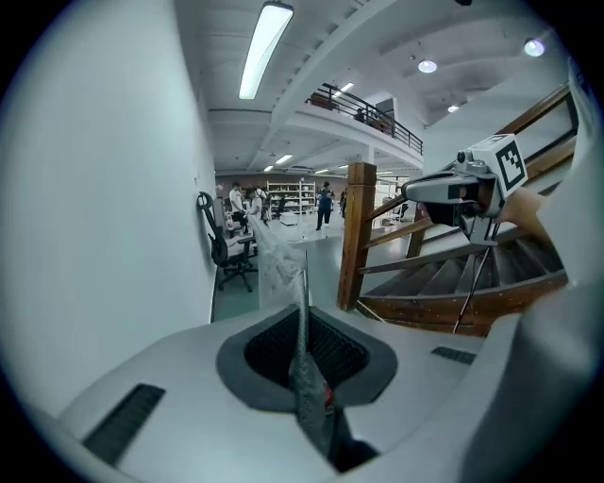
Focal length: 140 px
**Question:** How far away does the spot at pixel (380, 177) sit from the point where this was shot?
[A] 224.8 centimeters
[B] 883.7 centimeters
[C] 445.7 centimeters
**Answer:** [C] 445.7 centimeters

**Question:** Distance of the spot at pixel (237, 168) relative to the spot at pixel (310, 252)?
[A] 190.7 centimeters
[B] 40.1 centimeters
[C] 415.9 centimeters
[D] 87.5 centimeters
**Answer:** [C] 415.9 centimeters

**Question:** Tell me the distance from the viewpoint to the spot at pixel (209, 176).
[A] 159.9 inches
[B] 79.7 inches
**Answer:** [B] 79.7 inches

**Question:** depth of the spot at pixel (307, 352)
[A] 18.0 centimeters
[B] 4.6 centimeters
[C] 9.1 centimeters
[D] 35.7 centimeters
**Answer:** [C] 9.1 centimeters

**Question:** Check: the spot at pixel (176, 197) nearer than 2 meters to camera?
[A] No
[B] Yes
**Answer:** [B] Yes

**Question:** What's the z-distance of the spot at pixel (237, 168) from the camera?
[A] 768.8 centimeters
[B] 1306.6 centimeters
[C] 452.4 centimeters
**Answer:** [C] 452.4 centimeters

